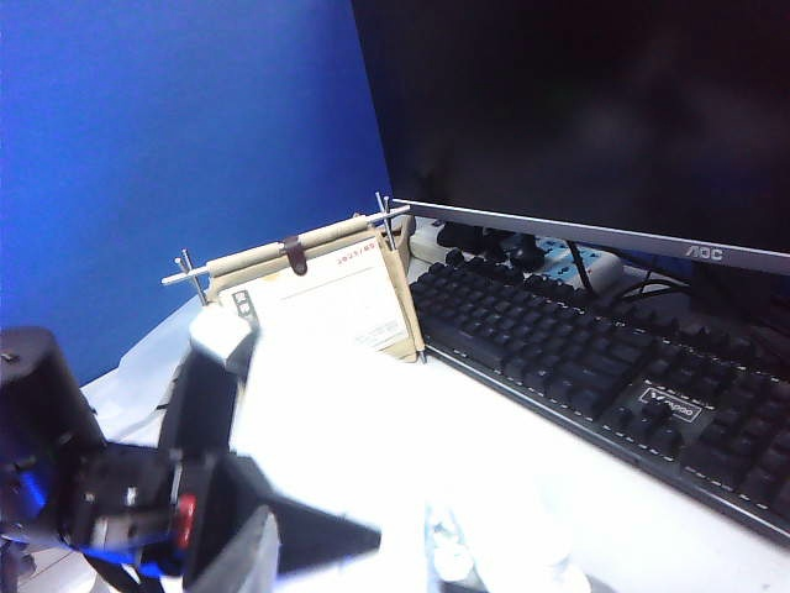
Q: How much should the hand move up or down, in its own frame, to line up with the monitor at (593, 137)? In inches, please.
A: down: 1.5 inches
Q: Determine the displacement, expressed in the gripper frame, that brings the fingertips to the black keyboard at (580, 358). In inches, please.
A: right: 6.1 inches, then down: 8.5 inches, then forward: 12.7 inches
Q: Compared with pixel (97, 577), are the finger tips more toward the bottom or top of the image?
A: top
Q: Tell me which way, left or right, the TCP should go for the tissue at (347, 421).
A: left
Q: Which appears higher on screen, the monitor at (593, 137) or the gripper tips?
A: the monitor at (593, 137)
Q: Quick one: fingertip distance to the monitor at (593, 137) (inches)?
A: roughly 15.2 inches
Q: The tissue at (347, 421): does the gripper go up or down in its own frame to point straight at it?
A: down
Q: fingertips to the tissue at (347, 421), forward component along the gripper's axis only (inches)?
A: roughly 5.6 inches
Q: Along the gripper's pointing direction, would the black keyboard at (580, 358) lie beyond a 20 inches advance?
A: no
